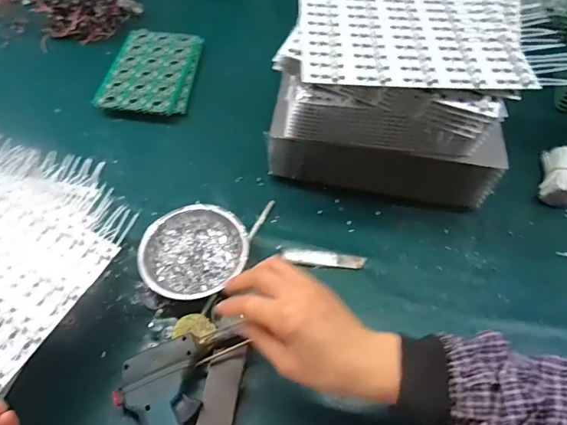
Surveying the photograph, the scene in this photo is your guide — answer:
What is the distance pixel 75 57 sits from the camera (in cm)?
76.2

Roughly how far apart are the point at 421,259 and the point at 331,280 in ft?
0.400

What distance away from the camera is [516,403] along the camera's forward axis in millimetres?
305

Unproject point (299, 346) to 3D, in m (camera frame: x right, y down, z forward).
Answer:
(0.012, 0.102, 0.331)

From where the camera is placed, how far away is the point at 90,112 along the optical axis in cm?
67.7

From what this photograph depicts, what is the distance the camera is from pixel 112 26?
78.9 cm

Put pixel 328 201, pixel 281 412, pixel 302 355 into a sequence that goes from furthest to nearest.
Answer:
pixel 328 201 > pixel 281 412 > pixel 302 355

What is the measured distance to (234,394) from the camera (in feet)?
1.459

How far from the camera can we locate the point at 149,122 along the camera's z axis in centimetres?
67.4

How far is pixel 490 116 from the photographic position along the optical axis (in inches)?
17.15

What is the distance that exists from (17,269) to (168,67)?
42.8cm

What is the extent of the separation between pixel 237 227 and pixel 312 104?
17.2cm

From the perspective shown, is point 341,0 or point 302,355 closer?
point 302,355

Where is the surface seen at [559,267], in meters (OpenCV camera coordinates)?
(0.350, 0.070, 0.568)

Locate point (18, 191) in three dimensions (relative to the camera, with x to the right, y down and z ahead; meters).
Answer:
(-0.295, -0.024, 0.463)

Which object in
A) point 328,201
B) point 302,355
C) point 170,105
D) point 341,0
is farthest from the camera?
point 170,105

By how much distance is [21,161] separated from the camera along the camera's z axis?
1.639 ft

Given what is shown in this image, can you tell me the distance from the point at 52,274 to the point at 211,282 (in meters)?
0.174

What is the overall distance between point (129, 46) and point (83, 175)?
0.352 metres

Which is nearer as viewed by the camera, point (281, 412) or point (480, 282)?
point (281, 412)

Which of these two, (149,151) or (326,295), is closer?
(326,295)

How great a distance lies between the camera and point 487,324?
0.515 m

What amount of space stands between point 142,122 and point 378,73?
0.404 meters
